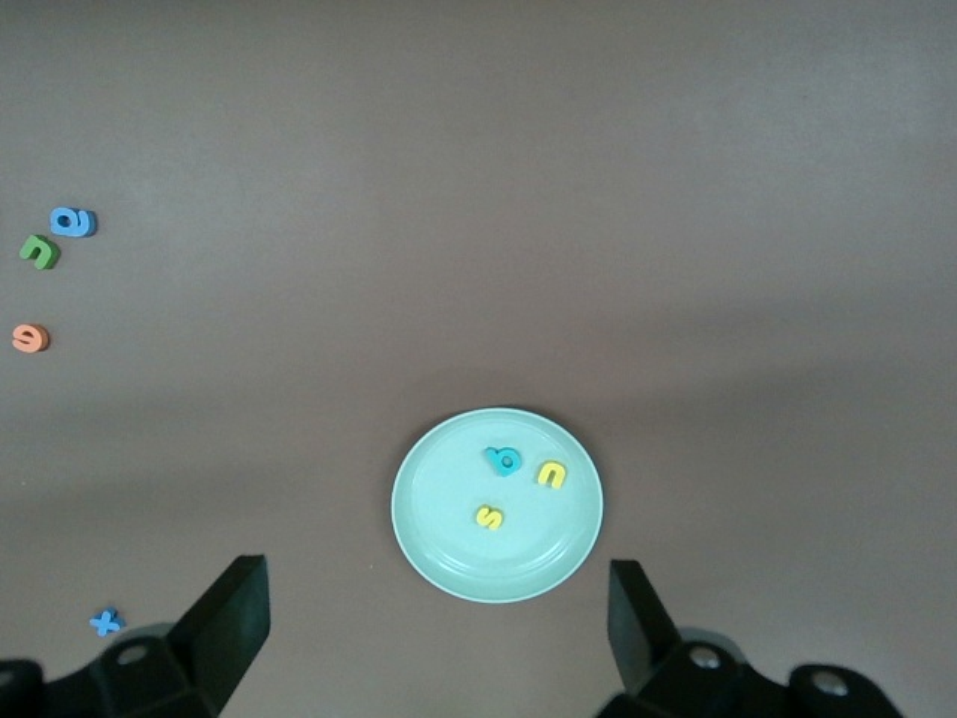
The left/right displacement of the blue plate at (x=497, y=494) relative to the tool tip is 29 millimeters to the right.
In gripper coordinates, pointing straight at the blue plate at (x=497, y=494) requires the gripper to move down.
